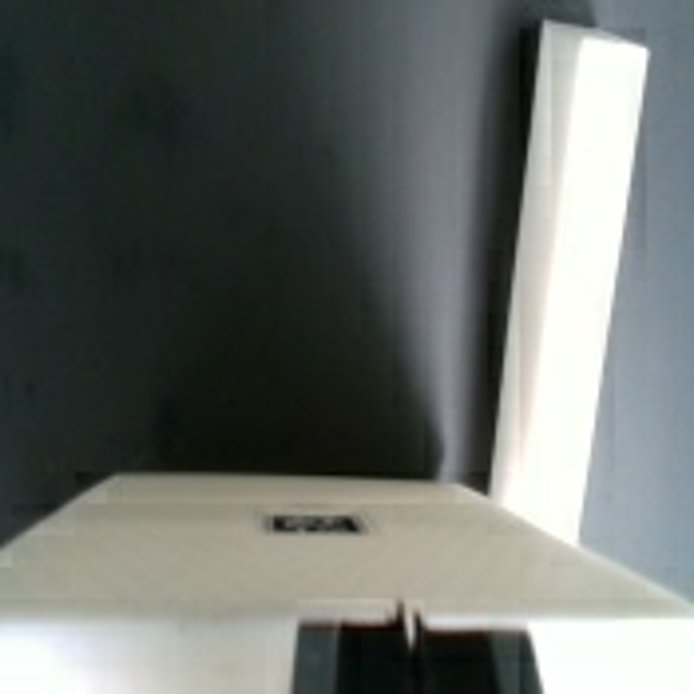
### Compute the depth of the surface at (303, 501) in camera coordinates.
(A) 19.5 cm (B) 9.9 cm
A

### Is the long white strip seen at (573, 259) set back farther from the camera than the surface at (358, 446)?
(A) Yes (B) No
B

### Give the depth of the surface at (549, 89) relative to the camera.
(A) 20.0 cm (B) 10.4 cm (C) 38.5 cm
A

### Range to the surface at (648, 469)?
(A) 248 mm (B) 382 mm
A

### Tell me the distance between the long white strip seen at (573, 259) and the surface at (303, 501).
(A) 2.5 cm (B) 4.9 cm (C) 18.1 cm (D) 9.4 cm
D

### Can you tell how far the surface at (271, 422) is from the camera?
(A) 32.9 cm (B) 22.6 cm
B

